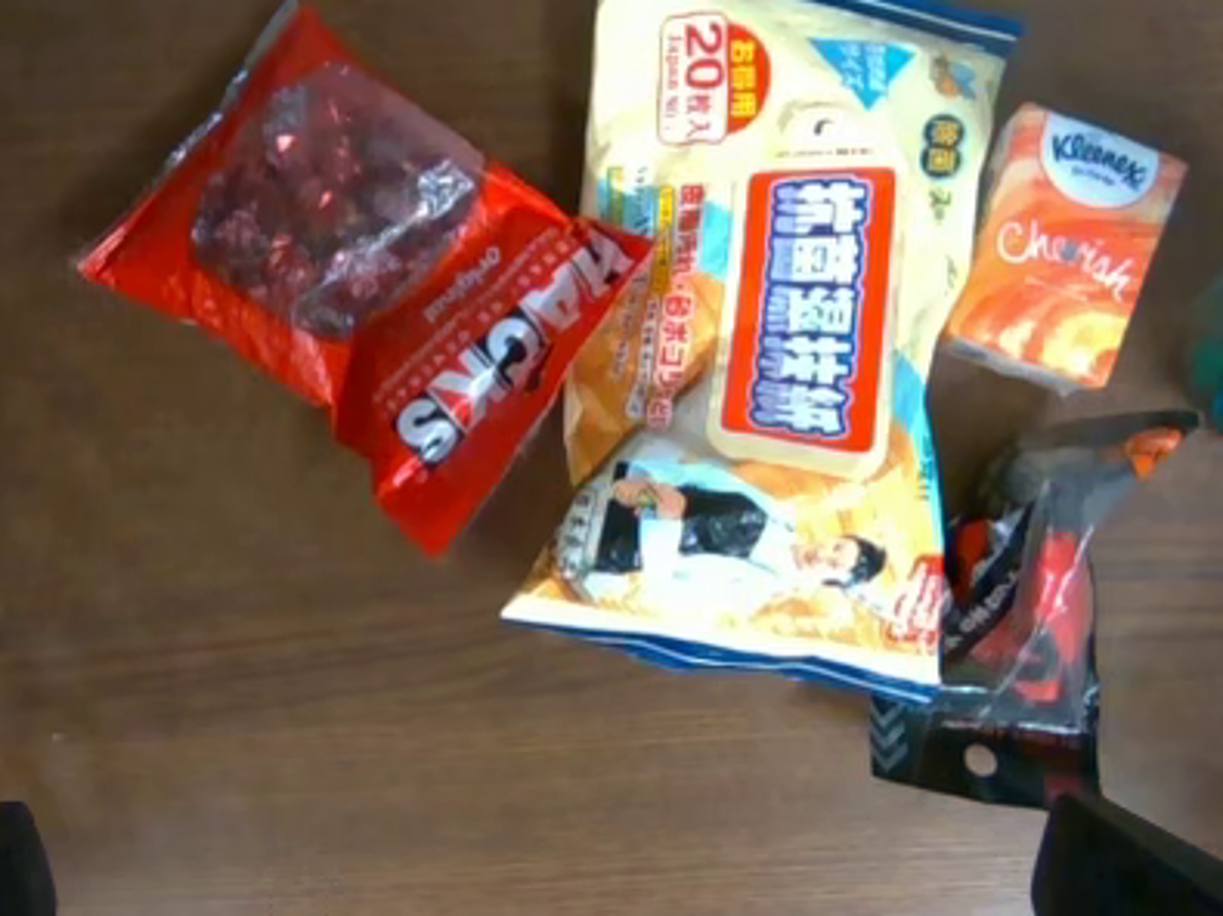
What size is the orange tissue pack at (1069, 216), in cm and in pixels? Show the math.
True size ≈ 7.7 cm
Edge pixels: (1011, 374), (1102, 130)
Size in pixels = sqrt((1102 - 1011)^2 + (374 - 130)^2) = 260 px
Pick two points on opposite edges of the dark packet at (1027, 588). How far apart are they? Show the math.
True size ≈ 12.0 cm
Edge pixels: (970, 796), (1073, 423)
Size in pixels = sqrt((1073 - 970)^2 + (796 - 423)^2) = 387 px
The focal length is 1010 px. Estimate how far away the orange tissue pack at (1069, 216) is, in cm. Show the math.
Depth = focal length * true size / size in pixels = 1010 * 7.7 / 260 = 29.9 cm
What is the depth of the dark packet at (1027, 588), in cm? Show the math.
Depth = focal length * true size / size in pixels = 1010 * 12.0 / 387 = 31.3 cm
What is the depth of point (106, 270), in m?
0.308
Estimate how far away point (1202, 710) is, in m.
0.330
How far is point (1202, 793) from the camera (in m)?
0.330
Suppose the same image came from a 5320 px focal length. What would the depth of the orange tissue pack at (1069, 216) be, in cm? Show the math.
Depth = focal length * true size / size in pixels = 5320 * 7.7 / 260 = 157.6 cm
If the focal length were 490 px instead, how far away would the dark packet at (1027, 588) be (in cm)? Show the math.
Depth = focal length * true size / size in pixels = 490 * 12.0 / 387 = 15.2 cm
